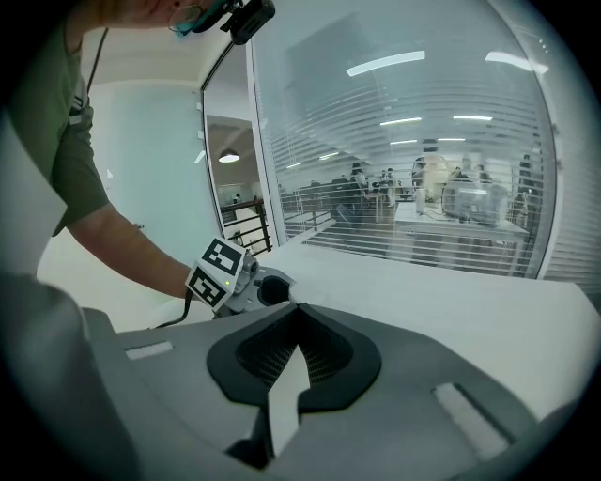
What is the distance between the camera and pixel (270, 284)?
The depth is 255 mm.
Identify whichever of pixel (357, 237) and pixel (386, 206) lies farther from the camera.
Pixel (357, 237) is more distant.
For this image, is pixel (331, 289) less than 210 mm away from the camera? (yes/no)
No.
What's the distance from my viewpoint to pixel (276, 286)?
Roughly 261 mm from the viewpoint.
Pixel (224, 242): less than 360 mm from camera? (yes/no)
Yes.
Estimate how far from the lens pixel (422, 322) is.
Its depth is about 193 mm.
